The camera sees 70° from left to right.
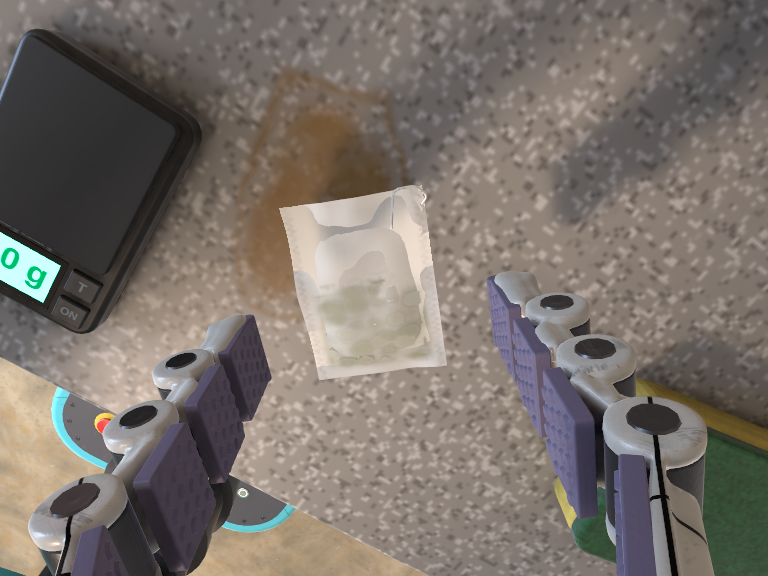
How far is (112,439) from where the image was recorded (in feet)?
0.358

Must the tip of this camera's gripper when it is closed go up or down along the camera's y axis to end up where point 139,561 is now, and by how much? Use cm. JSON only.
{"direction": "down", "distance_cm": 3.0}

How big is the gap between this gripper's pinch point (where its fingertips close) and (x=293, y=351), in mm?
72

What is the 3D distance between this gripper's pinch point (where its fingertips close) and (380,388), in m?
0.073

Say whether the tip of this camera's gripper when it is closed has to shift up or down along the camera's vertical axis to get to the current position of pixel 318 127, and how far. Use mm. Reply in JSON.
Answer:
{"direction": "up", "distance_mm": 72}

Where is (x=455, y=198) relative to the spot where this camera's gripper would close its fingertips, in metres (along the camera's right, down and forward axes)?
(0.028, -0.049, 0.042)

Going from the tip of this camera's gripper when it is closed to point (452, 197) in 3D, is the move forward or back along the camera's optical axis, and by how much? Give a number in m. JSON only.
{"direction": "forward", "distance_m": 0.042}

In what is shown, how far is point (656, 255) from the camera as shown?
197 mm

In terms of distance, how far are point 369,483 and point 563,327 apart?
5.64 inches

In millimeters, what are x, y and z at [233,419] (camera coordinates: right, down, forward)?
(-38, 33, 136)

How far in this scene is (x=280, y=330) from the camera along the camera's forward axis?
21.0 centimetres

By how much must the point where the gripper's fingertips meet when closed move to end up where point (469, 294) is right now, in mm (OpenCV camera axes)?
(35, -16, 55)

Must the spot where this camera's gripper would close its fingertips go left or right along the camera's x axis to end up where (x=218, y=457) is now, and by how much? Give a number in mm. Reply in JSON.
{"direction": "left", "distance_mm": 35}

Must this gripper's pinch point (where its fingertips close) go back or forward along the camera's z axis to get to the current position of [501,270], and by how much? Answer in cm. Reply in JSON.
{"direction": "forward", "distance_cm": 5.1}

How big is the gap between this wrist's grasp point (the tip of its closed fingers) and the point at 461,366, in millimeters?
75

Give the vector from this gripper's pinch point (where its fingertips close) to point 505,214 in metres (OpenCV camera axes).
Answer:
(0.046, -0.044, 0.044)

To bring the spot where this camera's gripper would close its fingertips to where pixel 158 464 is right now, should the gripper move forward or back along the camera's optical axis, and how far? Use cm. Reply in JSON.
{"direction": "back", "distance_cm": 4.9}

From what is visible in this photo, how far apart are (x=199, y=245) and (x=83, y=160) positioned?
0.150 ft

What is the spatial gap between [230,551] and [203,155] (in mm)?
1408

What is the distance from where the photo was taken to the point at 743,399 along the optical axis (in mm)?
219
